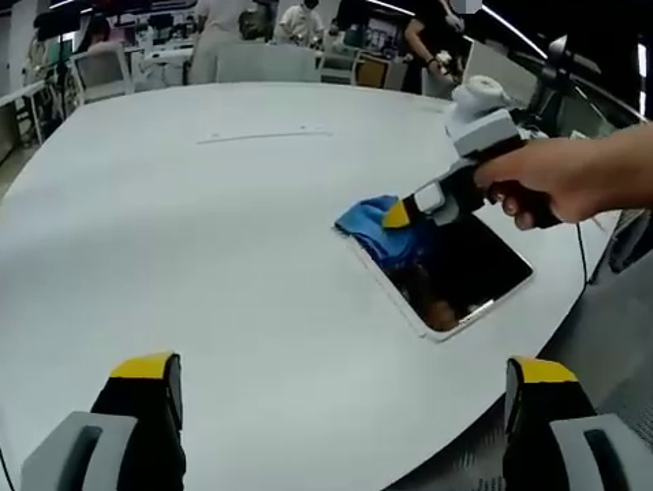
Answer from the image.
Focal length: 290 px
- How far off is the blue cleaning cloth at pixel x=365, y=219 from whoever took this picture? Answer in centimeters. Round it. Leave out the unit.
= 35
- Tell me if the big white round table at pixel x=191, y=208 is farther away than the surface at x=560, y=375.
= Yes.
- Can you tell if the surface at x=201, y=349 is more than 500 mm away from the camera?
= No.
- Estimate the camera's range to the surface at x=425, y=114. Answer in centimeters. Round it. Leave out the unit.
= 101
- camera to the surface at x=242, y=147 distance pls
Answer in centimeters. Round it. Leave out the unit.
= 54
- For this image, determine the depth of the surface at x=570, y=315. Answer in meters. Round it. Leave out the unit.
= 0.32
